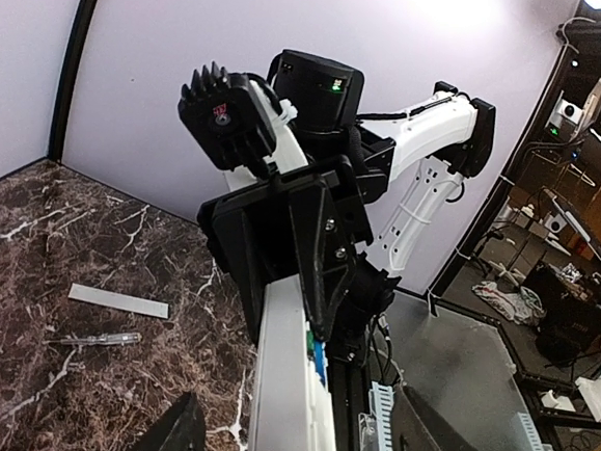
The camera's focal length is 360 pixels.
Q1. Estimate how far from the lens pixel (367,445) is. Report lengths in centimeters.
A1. ~41.7 cm

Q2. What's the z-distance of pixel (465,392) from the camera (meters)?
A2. ~0.597 m

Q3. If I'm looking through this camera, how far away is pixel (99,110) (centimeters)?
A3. ~71.2 cm

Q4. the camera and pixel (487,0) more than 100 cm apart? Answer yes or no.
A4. No

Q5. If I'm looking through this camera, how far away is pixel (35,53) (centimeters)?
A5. ~52.8 cm

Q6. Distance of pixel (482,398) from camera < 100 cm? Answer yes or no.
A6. Yes

